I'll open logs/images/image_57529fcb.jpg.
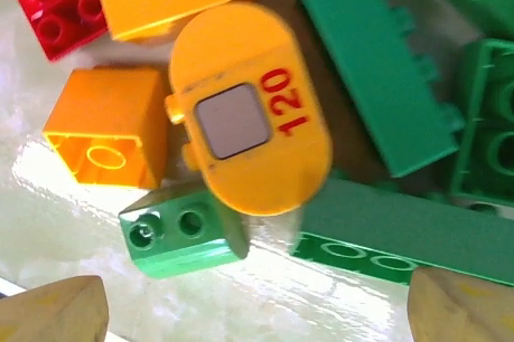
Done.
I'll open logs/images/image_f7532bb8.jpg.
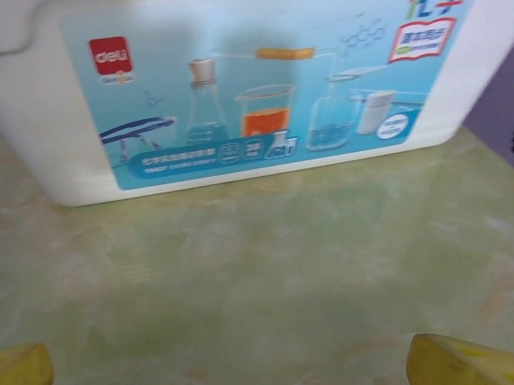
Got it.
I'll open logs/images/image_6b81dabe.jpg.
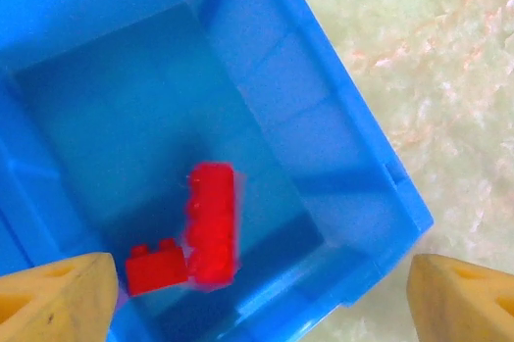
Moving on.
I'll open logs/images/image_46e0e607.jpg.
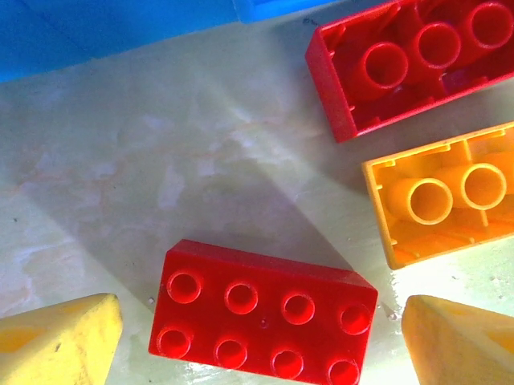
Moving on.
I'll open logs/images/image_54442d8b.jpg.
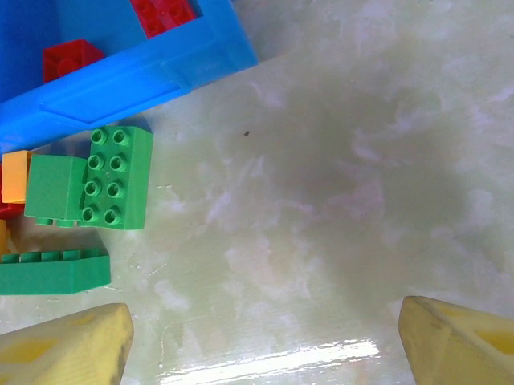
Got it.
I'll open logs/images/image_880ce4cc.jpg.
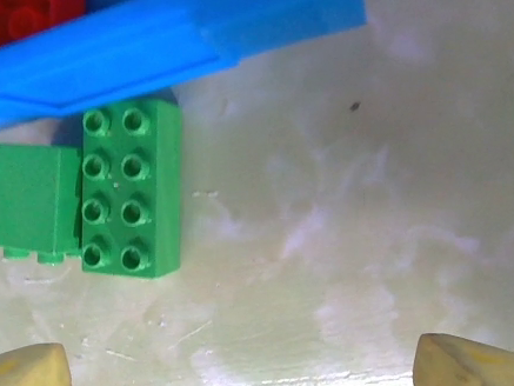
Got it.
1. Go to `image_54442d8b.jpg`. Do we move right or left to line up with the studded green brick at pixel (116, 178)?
left
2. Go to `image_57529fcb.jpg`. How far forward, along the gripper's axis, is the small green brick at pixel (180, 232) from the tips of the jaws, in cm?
3.5
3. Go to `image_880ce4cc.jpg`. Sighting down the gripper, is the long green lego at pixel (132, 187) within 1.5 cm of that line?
no
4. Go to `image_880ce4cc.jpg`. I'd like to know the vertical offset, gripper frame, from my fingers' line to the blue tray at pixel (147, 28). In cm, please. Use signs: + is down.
-5.8
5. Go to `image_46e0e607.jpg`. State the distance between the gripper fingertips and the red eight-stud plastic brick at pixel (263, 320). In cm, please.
1.1
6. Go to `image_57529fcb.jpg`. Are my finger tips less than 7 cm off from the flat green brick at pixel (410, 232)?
yes
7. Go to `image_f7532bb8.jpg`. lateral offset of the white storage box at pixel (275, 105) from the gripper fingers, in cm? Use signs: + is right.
2.6
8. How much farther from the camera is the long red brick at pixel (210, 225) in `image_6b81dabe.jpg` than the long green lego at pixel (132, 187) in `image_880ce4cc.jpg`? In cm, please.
5.2
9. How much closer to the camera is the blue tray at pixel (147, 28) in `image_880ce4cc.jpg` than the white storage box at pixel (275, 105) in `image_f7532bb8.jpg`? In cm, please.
5.9
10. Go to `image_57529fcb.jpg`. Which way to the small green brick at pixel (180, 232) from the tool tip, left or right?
left
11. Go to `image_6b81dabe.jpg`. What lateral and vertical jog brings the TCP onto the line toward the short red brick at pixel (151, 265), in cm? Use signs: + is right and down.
(-6.1, 9.9)
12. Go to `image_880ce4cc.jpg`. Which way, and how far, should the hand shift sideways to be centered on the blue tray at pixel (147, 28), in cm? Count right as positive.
-2.5
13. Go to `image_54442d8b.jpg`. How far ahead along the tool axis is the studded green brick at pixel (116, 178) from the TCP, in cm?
10.5
